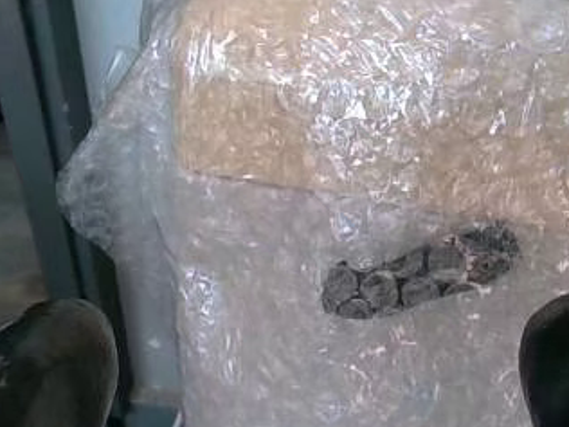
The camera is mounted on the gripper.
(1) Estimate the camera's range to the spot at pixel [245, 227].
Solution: I'd estimate 0.214m.
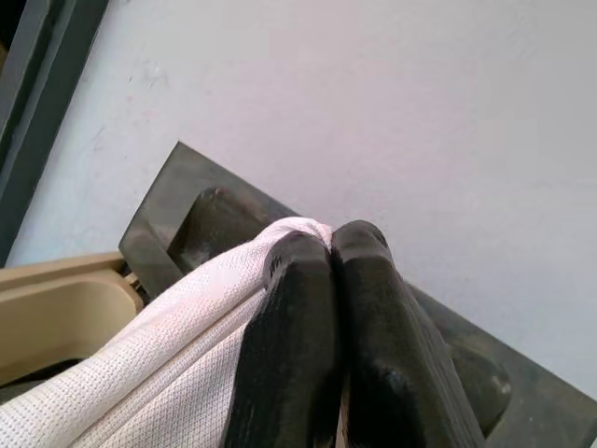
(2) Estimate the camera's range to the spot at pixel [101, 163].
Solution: I'd estimate 0.647m.
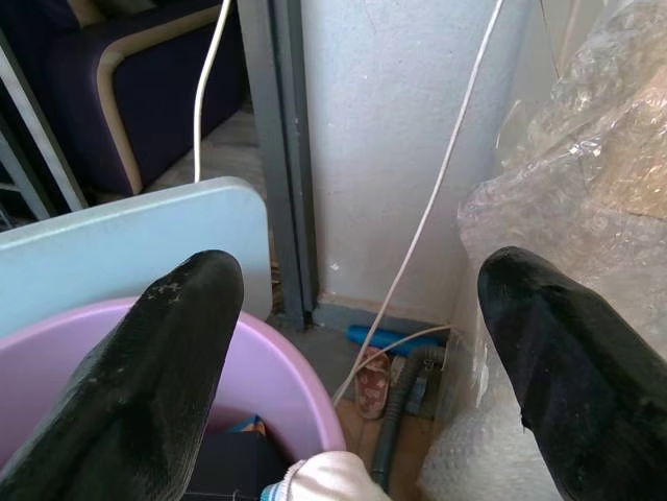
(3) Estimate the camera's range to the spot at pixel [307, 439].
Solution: I'd estimate 0.303m.
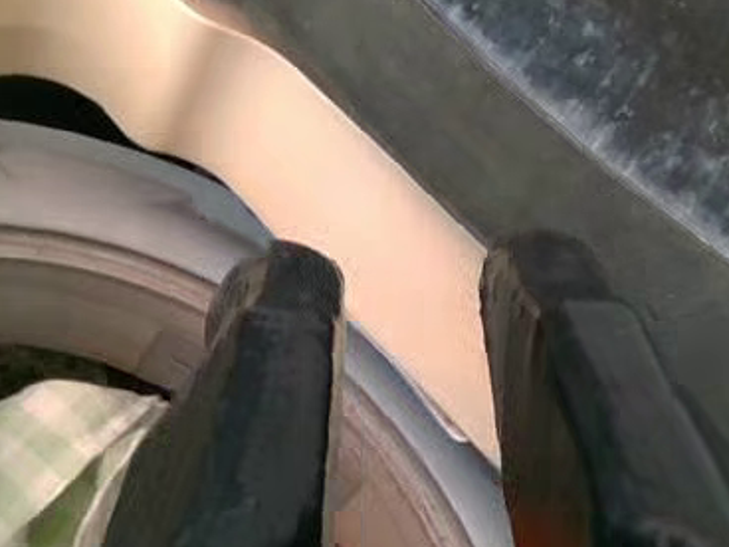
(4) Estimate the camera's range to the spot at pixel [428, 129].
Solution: I'd estimate 0.279m.
